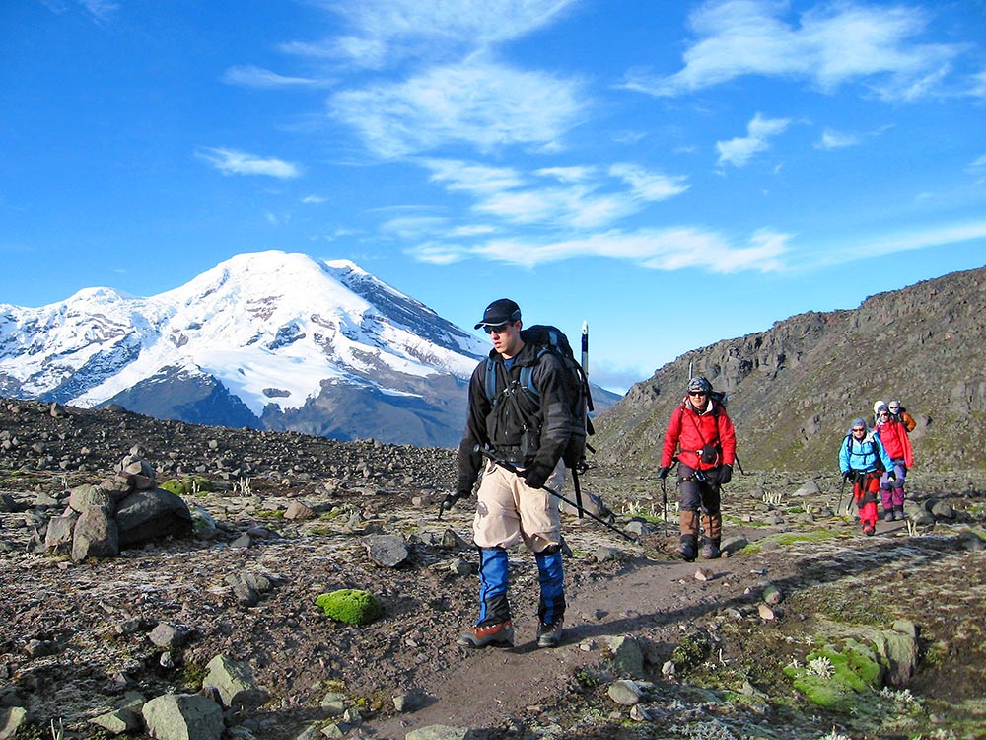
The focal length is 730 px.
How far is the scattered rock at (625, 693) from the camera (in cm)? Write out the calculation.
Edges: (607, 693), (642, 693)
True size ≈ 29.5 cm
Size in pixels = 642 - 607 = 35 px
Depth = focal length · true size / size in pixels = 730 · 29.5 / 35 = 615.3 cm
